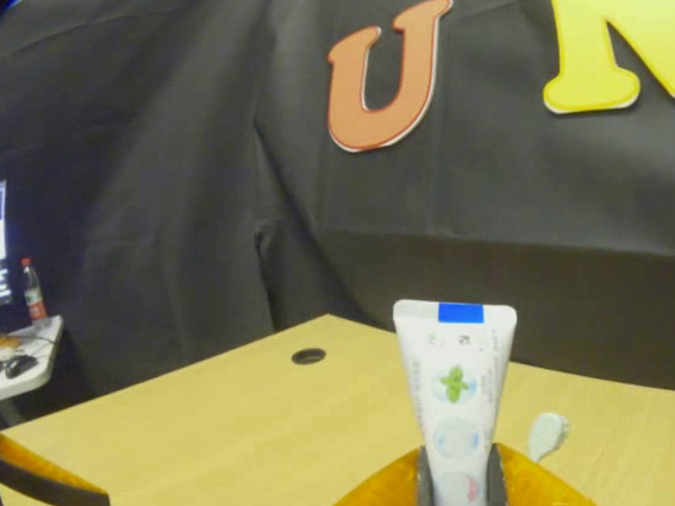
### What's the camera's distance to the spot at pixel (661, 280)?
By my estimate, the spot at pixel (661, 280) is 25.1 cm from the camera.

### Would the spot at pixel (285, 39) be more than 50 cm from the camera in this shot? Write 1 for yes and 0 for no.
1

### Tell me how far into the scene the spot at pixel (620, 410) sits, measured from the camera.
The spot at pixel (620, 410) lies at roughly 26.5 cm from the camera.

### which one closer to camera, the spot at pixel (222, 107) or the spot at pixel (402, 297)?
Between the spot at pixel (402, 297) and the spot at pixel (222, 107), the nearer to the camera turns out to be the spot at pixel (402, 297).

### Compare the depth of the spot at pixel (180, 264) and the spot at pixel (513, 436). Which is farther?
Between the spot at pixel (180, 264) and the spot at pixel (513, 436), the greater distance from the camera belongs to the spot at pixel (180, 264).

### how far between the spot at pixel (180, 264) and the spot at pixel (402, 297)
The 3D distance between the spot at pixel (180, 264) and the spot at pixel (402, 297) comes to 48.8 cm.

